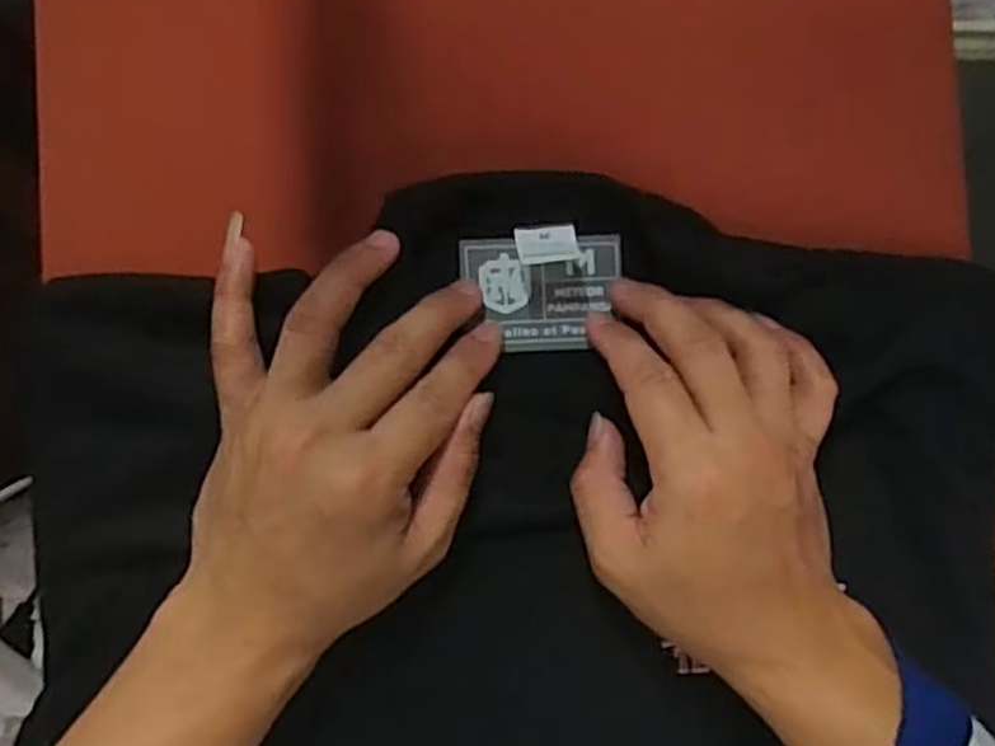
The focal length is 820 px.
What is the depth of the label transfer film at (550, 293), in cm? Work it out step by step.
Edges: (460, 274), (622, 274)
Actual size ≈ 6.7 cm
Size in pixels = 622 - 460 = 162 px
Depth = focal length × actual size / size in pixels = 820 × 6.7 / 162 = 33.9 cm
